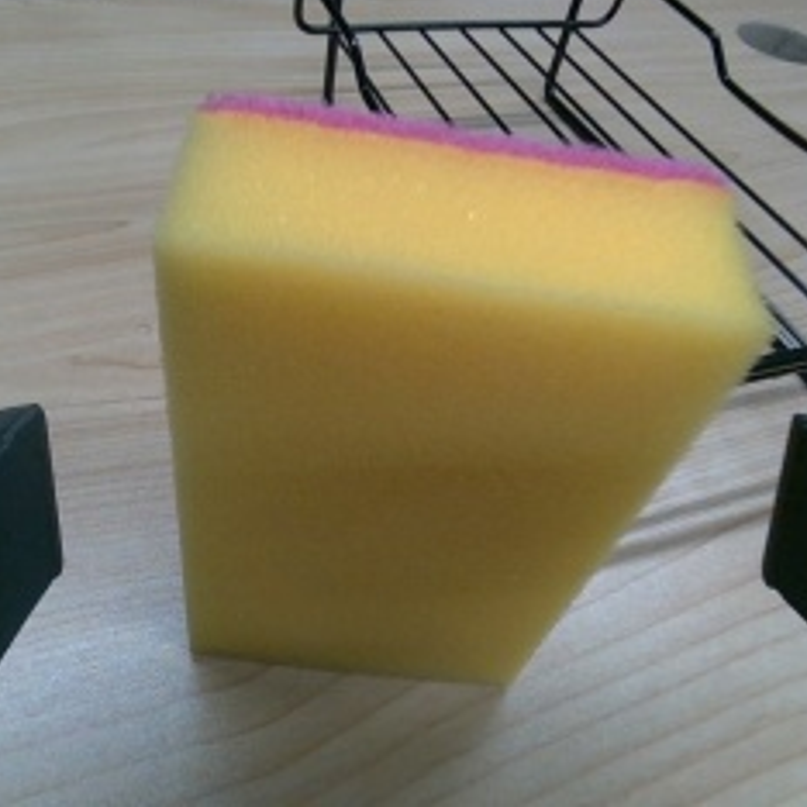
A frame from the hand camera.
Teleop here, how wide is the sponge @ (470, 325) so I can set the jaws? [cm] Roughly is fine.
7
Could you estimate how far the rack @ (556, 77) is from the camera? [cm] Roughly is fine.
34
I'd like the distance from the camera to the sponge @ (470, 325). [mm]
85
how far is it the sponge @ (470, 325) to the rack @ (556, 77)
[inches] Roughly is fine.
12
